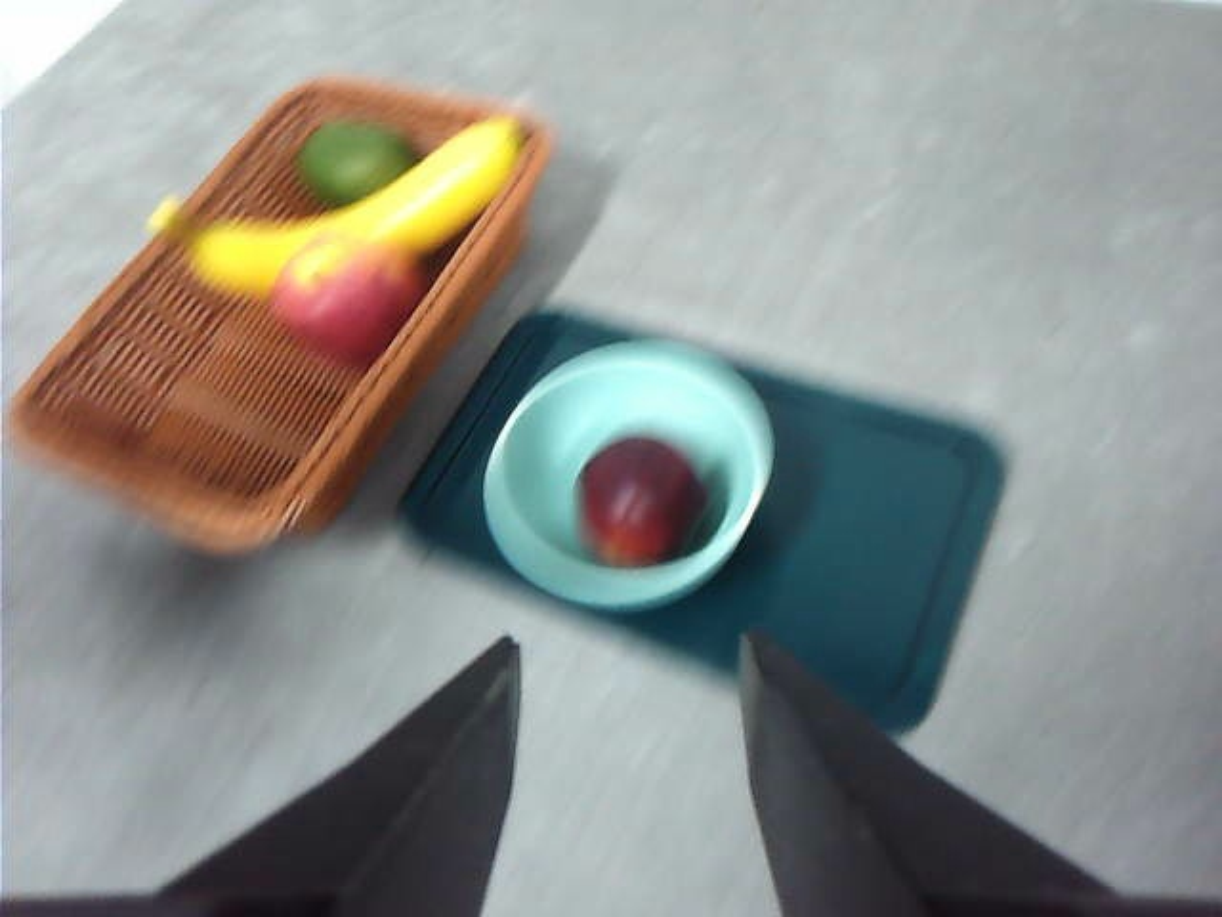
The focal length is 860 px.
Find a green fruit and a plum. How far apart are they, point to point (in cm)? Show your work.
Green fruit: at (354, 157), depth ≈ 50.8 cm
Plum: at (640, 497), depth ≈ 36.3 cm
Offset across the image ≈ 25.5 cm
Depth offset = 50.8 − 36.3 = 14.5 cm
Distance = √(offset across the image² + depth offset²) = √(25.5² + 14.5²) = 29.3 cm
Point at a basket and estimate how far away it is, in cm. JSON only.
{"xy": [174, 430], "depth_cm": 48.4}
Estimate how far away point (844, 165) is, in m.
0.523
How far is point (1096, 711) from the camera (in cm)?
34.7
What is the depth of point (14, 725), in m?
0.418
